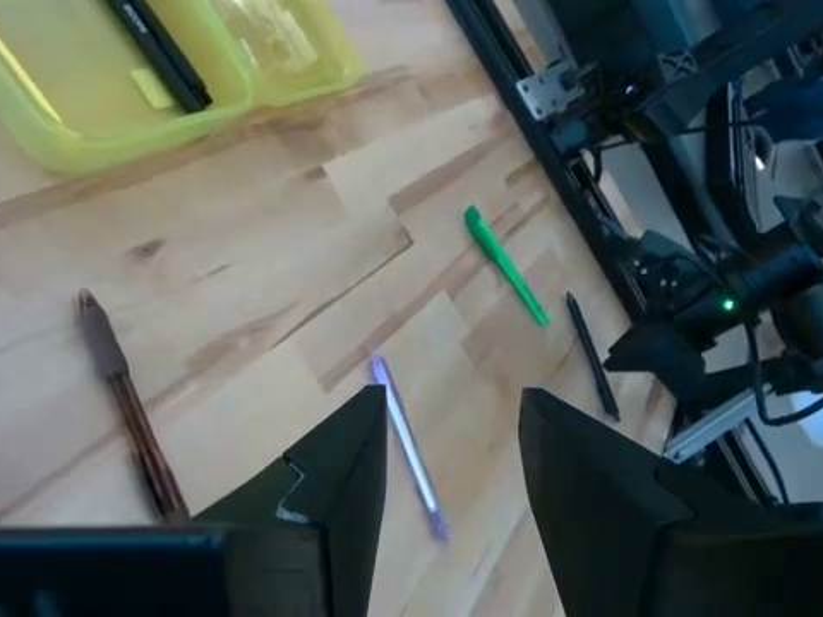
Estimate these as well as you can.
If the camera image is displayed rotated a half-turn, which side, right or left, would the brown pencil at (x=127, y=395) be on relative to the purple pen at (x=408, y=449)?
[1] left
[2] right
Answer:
[2] right
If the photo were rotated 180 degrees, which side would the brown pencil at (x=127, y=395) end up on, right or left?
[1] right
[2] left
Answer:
[1] right
